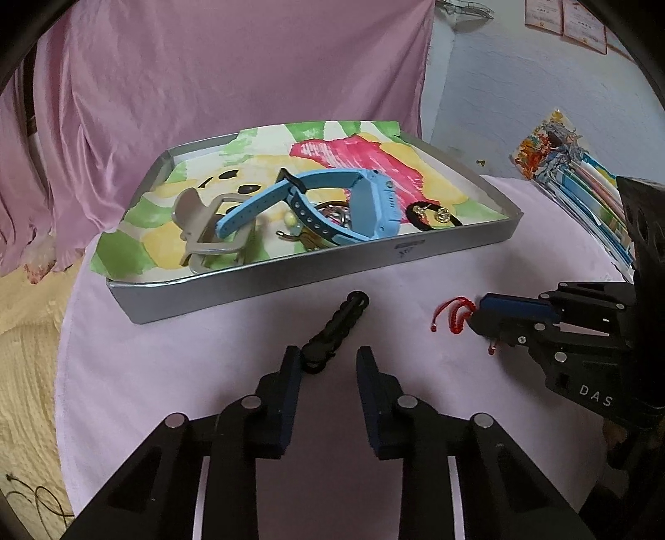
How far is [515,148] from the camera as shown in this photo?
0.759 meters

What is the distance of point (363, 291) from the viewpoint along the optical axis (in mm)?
156

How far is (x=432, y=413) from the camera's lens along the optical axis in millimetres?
66

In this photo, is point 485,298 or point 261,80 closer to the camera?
point 485,298

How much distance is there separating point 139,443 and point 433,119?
1548 mm

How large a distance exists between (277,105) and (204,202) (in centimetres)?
75.2

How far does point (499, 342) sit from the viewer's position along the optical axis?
141 millimetres

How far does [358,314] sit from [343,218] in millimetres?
81

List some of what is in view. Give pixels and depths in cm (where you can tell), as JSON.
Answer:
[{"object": "black braided bracelet", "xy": [333, 328]}, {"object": "round table", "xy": [208, 374], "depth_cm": 11.4}, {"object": "red cord bracelet", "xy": [453, 312]}, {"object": "blue watch", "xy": [333, 200]}, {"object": "yellow blanket", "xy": [25, 353]}, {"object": "grey tray", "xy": [316, 276], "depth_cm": 15.0}]

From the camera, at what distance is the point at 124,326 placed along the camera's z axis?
4.82 inches

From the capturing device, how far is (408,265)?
0.573 ft

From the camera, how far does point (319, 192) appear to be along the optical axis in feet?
0.744

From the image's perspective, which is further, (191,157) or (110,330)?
(191,157)

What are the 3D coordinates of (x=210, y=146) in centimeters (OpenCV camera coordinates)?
(-15.0, -18.3, 26.3)

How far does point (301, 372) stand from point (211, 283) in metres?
0.062

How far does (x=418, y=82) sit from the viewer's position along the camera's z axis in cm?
81.1

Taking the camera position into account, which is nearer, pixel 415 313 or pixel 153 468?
pixel 153 468

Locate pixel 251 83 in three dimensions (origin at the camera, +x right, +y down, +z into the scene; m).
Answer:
(-0.257, -0.680, 0.610)
